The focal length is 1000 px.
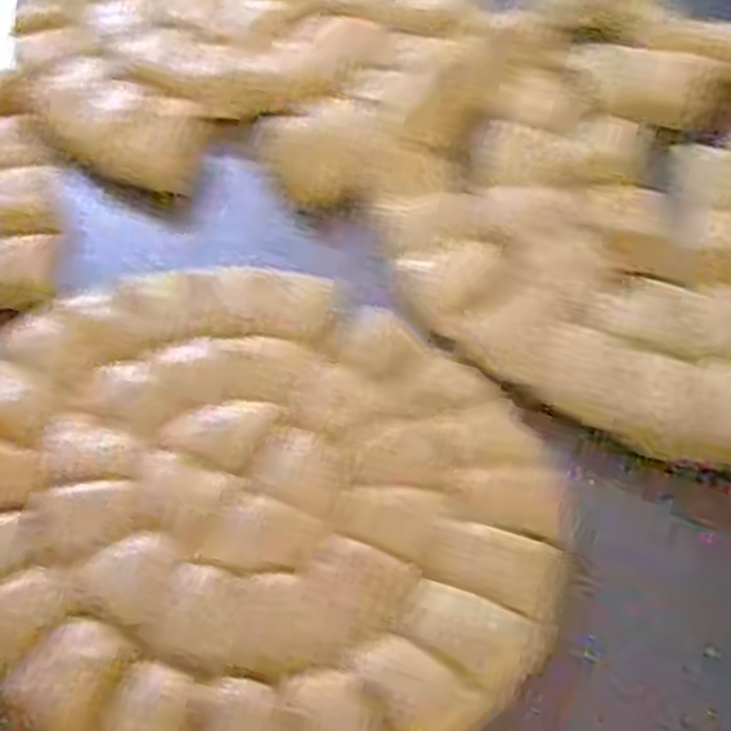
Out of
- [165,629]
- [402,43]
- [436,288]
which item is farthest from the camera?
[402,43]

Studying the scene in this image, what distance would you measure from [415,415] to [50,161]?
0.258 m

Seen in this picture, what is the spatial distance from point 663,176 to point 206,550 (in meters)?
0.339

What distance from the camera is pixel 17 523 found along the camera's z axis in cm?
44.2

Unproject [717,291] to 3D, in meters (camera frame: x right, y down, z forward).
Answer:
(0.180, -0.039, 0.559)

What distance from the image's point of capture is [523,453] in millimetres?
490

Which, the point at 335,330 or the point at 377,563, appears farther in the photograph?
the point at 335,330

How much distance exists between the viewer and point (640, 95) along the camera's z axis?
62.3cm

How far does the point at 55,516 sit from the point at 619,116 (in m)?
0.398

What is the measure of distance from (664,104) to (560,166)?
9.2 centimetres

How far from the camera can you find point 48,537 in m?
0.443

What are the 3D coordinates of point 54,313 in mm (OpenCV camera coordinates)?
(-159, -26, 497)

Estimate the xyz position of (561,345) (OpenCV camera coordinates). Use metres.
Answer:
(0.097, -0.010, 0.532)

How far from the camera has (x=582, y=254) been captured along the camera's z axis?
22.05 inches

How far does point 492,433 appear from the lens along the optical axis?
494 millimetres

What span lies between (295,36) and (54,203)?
18.6 centimetres

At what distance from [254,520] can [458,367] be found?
12.8 cm

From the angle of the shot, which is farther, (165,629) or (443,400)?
(443,400)

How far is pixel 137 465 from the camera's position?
46.9cm

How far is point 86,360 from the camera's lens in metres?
0.490

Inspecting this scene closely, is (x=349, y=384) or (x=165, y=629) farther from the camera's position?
(x=349, y=384)

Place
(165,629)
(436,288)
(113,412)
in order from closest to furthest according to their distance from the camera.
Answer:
1. (165,629)
2. (113,412)
3. (436,288)

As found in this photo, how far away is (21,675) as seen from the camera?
41.0cm
